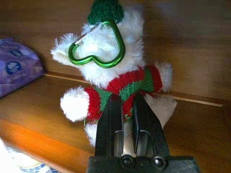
Distance of the toy at [111, 72] relative to point [163, 76], in mm? No need to be exact. Just the number.
56
how much deeper in the frame is point [163, 76] than the toy at [111, 72]
Measure in mm. No need to be exact. Just the number.
31
Depth estimate for point [133, 75], please. Measure in mm. No need to be exact. Just the number.
103
